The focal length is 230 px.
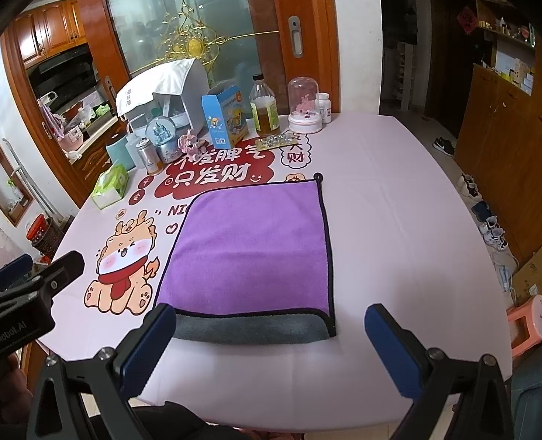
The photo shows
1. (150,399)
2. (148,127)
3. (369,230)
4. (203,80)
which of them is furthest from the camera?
(203,80)

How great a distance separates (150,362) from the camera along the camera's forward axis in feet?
0.24

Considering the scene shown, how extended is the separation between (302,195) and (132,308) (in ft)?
1.32

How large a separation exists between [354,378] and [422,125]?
9.760ft

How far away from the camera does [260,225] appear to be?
419mm

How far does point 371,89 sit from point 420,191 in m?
0.48

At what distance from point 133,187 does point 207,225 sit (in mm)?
371

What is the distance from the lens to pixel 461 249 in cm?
32.2

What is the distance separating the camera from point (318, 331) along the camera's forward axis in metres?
0.26

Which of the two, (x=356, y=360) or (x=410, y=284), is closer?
(x=356, y=360)

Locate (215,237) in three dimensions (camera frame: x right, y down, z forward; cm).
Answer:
(-10.3, 3.2, 41.3)

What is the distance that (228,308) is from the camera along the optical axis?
1.038ft

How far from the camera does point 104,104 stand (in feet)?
4.77

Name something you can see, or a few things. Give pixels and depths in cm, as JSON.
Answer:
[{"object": "pink cartoon-printed desk", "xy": [397, 226], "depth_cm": 38.1}]

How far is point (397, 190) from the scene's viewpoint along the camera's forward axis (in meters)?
0.45

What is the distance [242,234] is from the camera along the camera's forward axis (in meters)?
0.41

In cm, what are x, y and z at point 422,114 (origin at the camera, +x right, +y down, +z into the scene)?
(214.2, -156.4, 243.6)

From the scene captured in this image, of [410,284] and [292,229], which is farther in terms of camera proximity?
[292,229]
